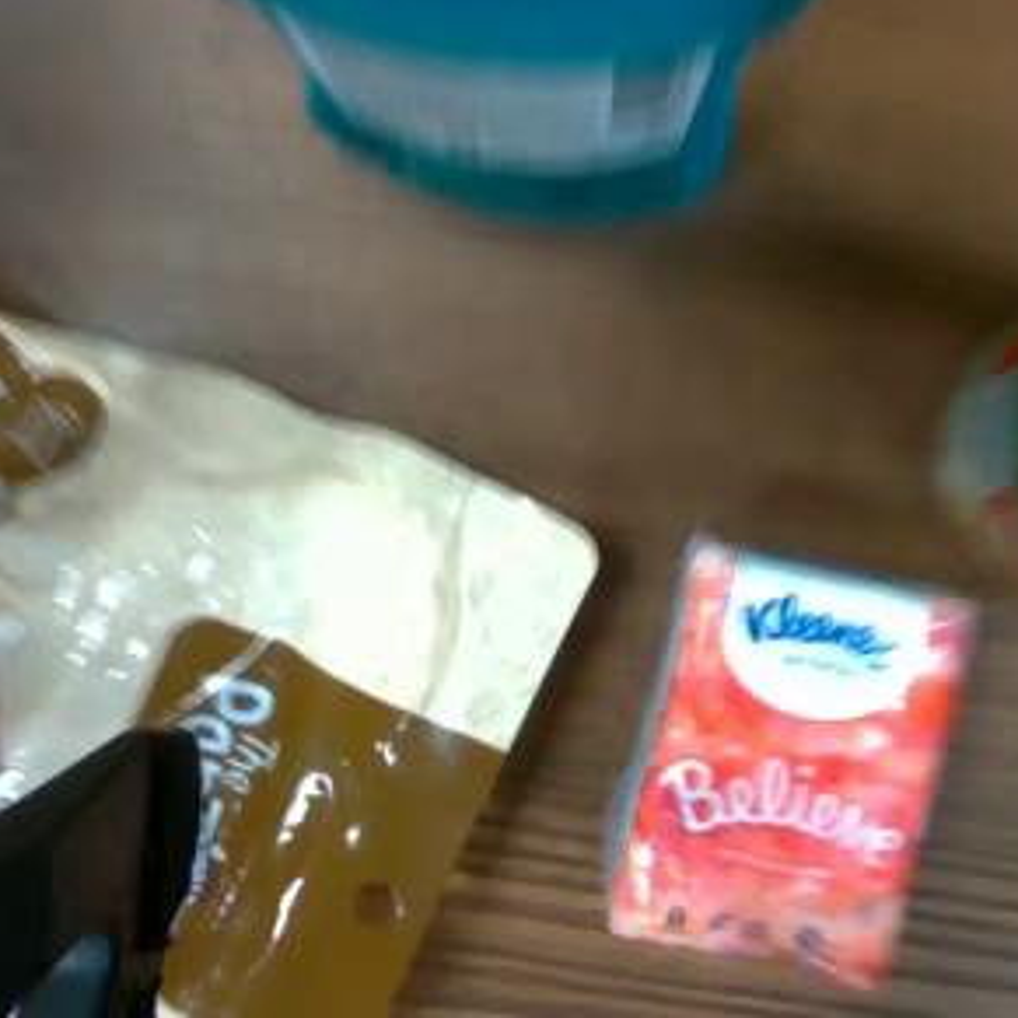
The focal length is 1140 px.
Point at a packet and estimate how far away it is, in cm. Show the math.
Pixel: (809, 680)
Endpoints: (646, 732), (928, 802)
Size in pixels = √((928 − 646)² + (802 − 732)²) = 291 px
Real size ≈ 5.3 cm
Depth = focal length × real size ÷ size in pixels = 1140 × 5.3 ÷ 291 = 20.8 cm
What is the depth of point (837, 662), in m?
0.204
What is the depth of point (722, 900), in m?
0.202
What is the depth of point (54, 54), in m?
0.233
